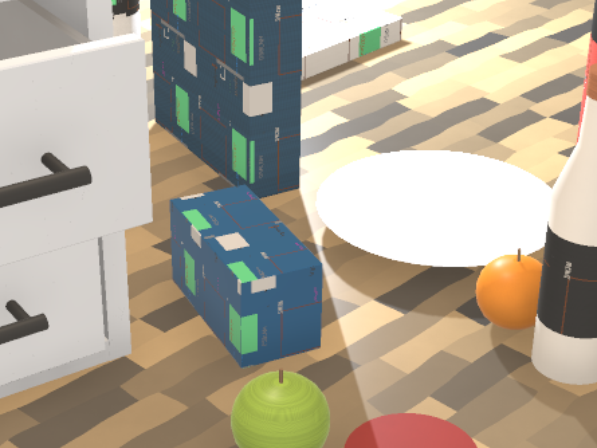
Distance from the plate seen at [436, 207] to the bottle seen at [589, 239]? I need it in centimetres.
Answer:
29.6 cm.
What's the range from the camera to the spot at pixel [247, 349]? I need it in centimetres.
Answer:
97.7 cm.
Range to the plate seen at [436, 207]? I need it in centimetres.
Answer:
119.8 cm.
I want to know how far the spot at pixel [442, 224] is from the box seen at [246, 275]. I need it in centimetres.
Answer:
27.1 cm.
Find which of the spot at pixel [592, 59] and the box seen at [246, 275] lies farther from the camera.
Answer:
The spot at pixel [592, 59].
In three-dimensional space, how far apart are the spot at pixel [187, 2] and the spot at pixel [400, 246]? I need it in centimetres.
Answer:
29.8 cm.
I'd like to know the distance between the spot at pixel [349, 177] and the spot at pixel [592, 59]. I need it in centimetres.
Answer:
23.6 cm.
